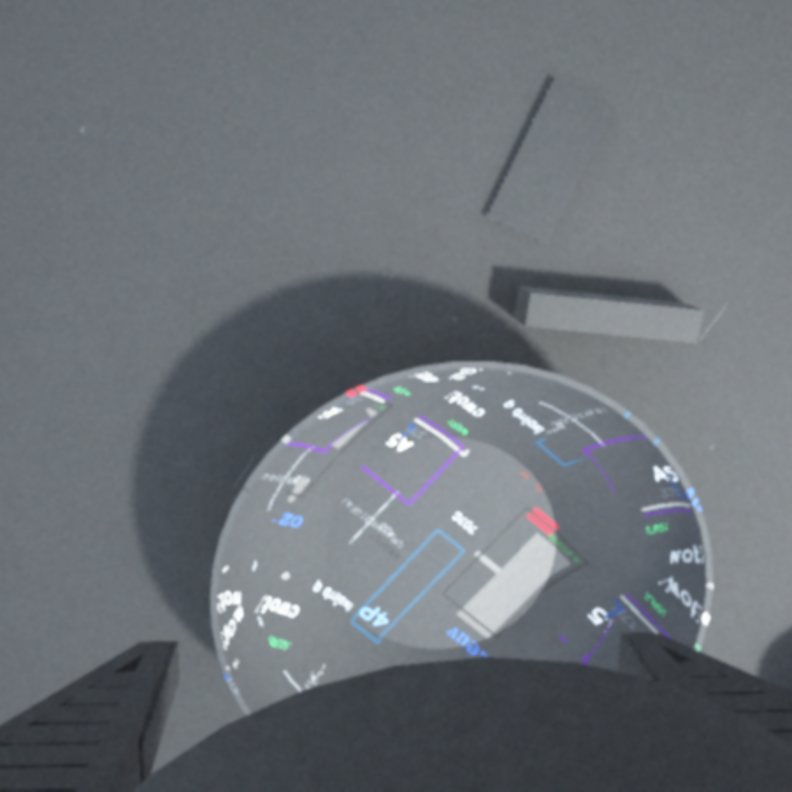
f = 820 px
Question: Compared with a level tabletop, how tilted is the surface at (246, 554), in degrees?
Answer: 53

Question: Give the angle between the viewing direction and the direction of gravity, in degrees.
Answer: 17

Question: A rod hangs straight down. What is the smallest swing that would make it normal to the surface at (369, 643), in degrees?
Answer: 41

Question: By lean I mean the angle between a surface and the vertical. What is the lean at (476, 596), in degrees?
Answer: 90

